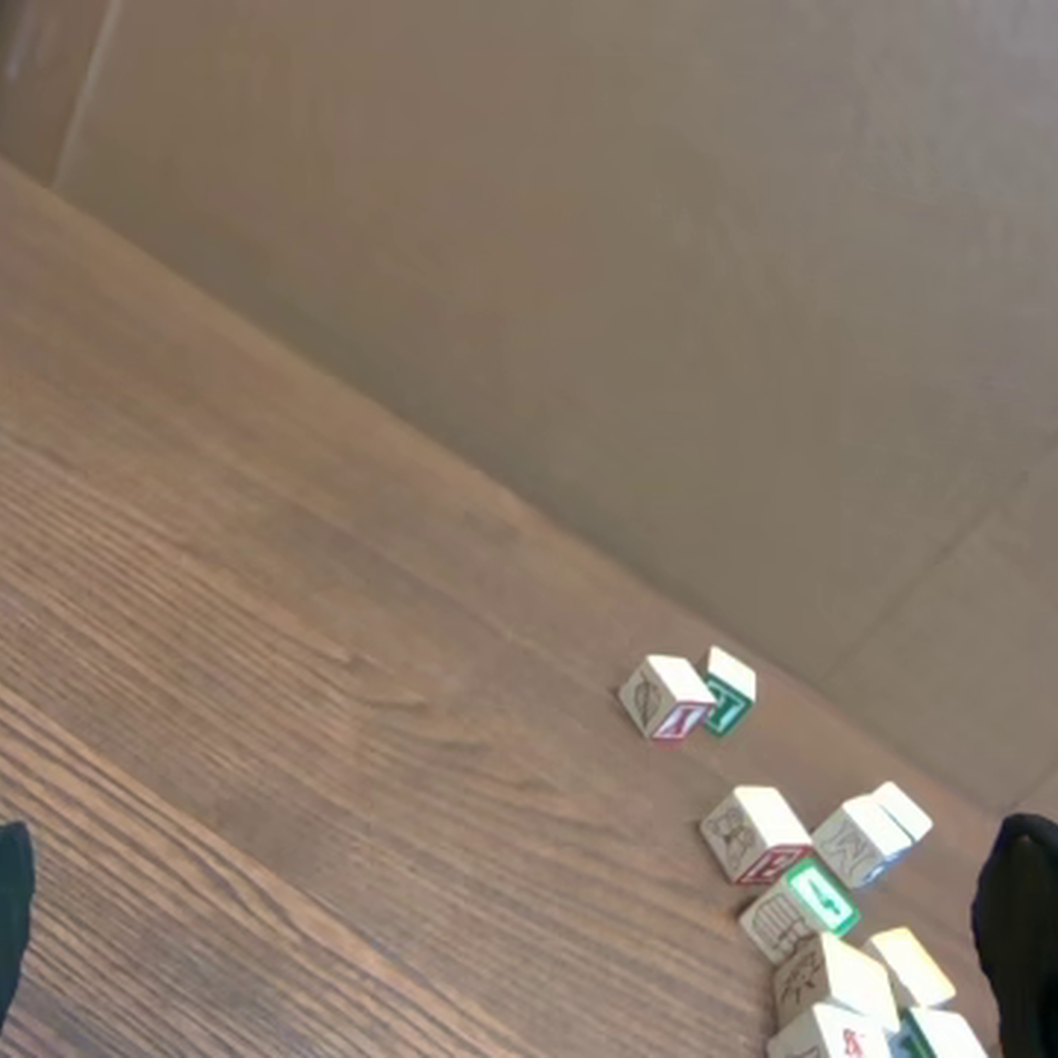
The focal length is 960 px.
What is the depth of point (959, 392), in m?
0.551
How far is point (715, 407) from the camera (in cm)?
59.8
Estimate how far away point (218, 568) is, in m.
0.408
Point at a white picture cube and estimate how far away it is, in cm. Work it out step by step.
Position in the image: (833, 974)
Edges: (774, 976), (888, 988)
Size in the image = sqrt((888 - 774)^2 + (988 - 976)^2) = 115 px
Actual size: about 4.1 cm
Distance from the camera = focal length * actual size / size in the image = 960 * 4.1 / 115 = 34.2 cm
